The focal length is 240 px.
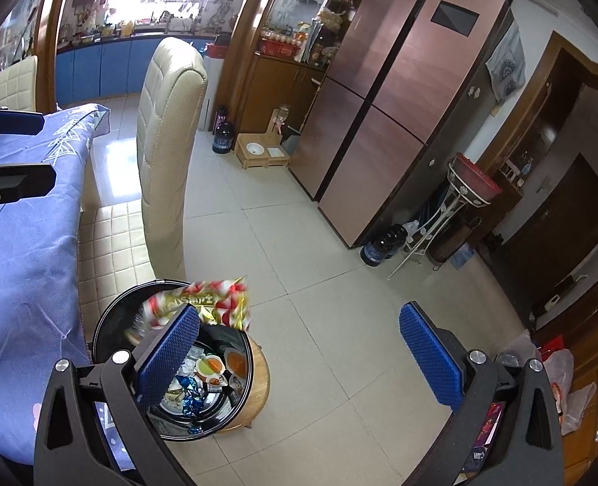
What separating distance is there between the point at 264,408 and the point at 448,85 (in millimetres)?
1503

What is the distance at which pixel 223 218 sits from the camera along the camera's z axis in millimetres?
1305

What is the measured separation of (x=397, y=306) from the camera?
1321 mm

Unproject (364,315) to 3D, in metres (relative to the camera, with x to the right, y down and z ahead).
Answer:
(0.342, 0.377, 1.211)

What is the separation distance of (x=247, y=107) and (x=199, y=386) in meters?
1.656

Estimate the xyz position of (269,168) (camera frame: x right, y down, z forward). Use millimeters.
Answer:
(-219, -552, 1752)

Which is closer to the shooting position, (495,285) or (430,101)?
(430,101)

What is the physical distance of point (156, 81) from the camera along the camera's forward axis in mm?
323

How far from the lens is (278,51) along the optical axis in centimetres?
124.0

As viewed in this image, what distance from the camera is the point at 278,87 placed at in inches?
57.96

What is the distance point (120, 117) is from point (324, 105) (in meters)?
1.934

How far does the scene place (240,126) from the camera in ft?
5.258

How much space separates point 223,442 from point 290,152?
186.5 centimetres

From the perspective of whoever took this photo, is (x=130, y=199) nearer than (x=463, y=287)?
Yes

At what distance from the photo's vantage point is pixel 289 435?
72.8cm

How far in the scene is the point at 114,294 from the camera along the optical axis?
17.77 inches

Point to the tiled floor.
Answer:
(339, 282)

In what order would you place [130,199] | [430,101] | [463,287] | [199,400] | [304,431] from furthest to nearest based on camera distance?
1. [463,287]
2. [130,199]
3. [430,101]
4. [304,431]
5. [199,400]
